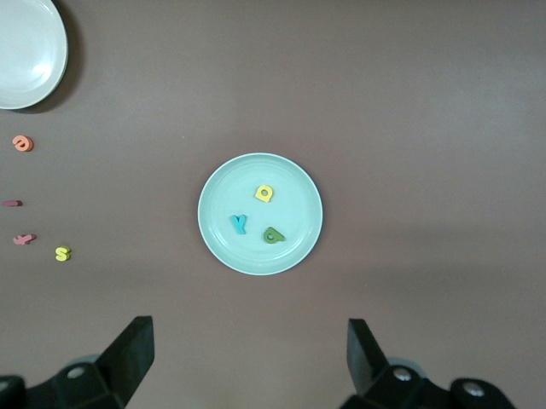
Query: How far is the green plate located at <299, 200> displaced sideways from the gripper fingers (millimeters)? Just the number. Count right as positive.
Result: 53
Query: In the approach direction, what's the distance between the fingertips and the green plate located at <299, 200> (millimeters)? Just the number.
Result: 380
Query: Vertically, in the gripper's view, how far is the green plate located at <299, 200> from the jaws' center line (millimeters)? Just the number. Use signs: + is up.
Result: 24
